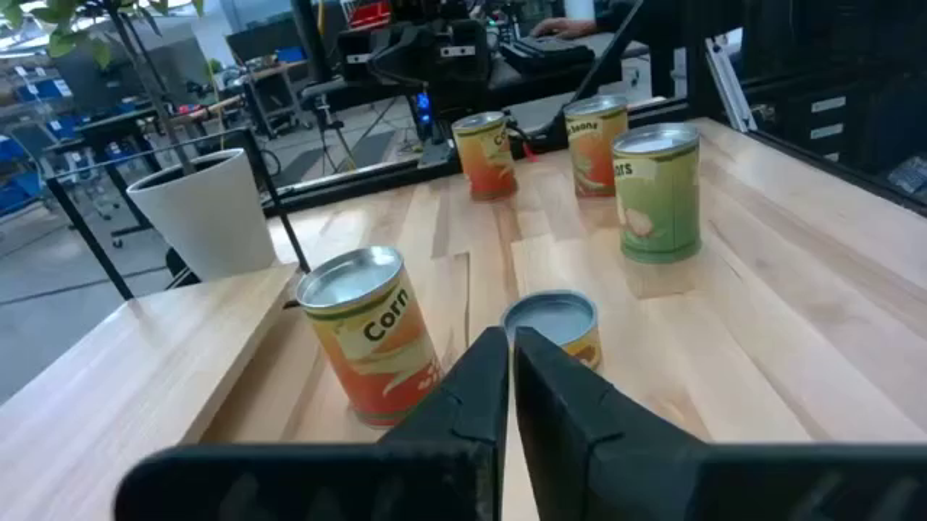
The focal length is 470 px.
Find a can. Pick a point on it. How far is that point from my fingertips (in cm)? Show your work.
Where the fingertips would meet: pixel (511, 347), depth ≈ 11.0 cm
Can: pixel (355, 295), depth ≈ 26.9 cm
Forward = object depth - fingertip depth = 26.9 - 11.0 = 15.9 cm
Right of the fingertips ≈ -7.4 cm
Down from the fingertips ≈ -0.1 cm
Straight-line distance = sqrt(forward^2 + right^2 + down^2) = sqrt(15.9^2 + (-7.4)^2 + (-0.1)^2) = 17.5 cm
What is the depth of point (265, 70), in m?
5.114
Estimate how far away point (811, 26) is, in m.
0.679
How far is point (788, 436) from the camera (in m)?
0.233
